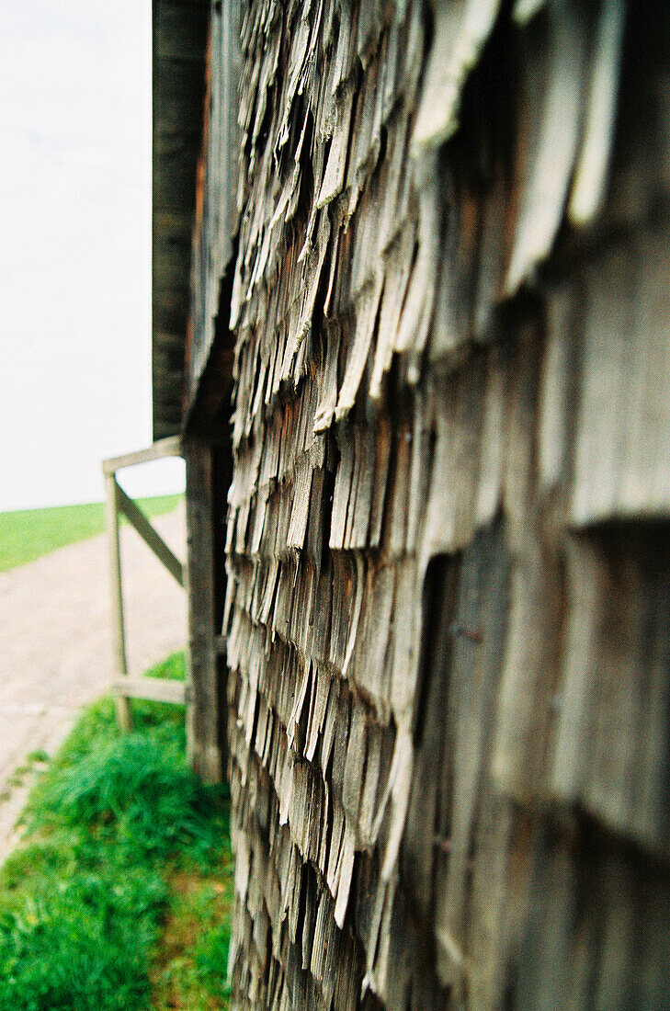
Depth check: which is nearer the camera, the wooden plank seen at column 202, row 617 or the fence post seen at column 115, row 593?
=> wooden plank
Tell me the actual length of the fence post seen at column 115, row 593. (in metres) Digits only.
=> 1.04
What would the wooden plank seen at column 202, row 617 measure tip to tip? (in metres) Digits only.
=> 1.17
